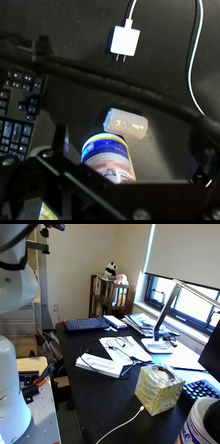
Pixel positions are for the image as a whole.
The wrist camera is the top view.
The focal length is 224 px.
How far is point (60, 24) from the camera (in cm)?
39.2
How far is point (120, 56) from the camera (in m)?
0.42
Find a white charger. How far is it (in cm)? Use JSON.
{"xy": [125, 40], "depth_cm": 39.2}
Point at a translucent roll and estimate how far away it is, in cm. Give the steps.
Pixel: (126, 123)
Opposite edges: (105, 118), (146, 129)
Apparent span = √((146 - 105)² + (129 - 118)²) = 42 px
Real span ≈ 8.4 cm
Depth = focal length · real span / apparent span = 224 · 8.4 / 42 = 44.8 cm
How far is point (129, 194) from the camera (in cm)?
7.8
